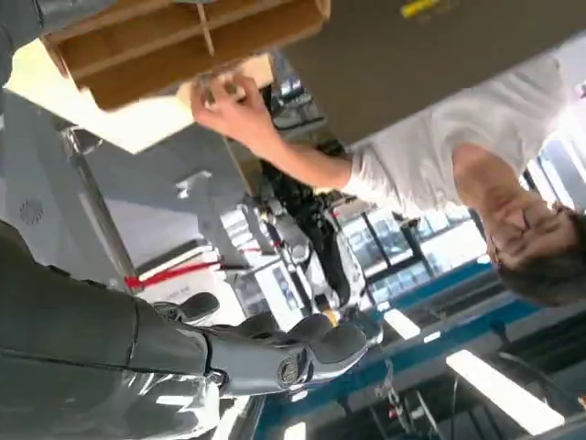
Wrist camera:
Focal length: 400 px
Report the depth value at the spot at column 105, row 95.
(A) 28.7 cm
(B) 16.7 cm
(A) 28.7 cm
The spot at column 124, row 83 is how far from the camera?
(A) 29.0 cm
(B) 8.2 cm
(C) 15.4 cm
(A) 29.0 cm
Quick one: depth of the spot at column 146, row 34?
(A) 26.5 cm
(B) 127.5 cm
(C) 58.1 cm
(A) 26.5 cm
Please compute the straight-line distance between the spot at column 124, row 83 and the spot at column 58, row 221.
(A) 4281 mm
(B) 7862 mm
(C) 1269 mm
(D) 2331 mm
(C) 1269 mm
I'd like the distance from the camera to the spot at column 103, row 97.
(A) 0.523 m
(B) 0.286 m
(B) 0.286 m
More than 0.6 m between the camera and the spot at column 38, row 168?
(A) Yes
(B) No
(A) Yes
